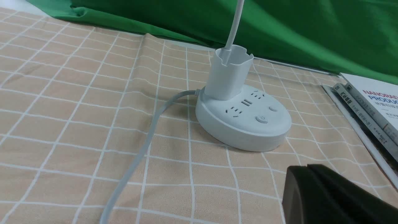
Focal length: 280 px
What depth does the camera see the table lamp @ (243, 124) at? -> Roughly 35 cm
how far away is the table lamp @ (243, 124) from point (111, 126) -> Roughly 16 cm
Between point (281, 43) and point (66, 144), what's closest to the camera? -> Point (66, 144)
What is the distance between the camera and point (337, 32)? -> Roughly 61 cm
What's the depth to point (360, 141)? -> Roughly 43 cm
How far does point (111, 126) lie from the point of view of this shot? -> Roughly 34 cm
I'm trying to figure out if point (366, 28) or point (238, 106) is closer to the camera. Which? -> Point (238, 106)
